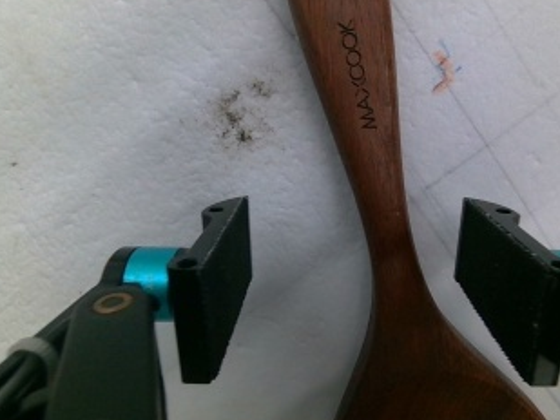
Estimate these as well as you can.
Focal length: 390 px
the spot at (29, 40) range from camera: 10.8 cm
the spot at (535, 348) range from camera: 6.2 cm
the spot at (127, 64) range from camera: 10.7 cm
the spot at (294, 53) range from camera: 10.2 cm
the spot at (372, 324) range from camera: 10.5 cm
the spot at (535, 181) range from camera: 10.3 cm
